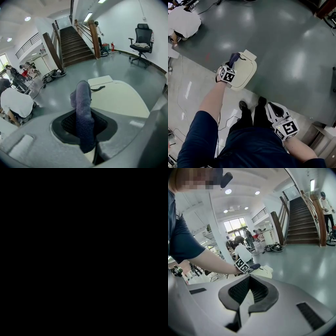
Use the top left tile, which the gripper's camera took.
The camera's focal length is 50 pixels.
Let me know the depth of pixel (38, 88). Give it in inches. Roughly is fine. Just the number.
45
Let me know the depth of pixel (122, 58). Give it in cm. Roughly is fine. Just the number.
123
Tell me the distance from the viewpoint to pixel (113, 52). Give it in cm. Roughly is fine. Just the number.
177
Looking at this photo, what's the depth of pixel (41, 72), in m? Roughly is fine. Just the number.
1.25
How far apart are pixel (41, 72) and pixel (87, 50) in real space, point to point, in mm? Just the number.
1844
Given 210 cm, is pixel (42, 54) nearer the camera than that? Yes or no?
Yes
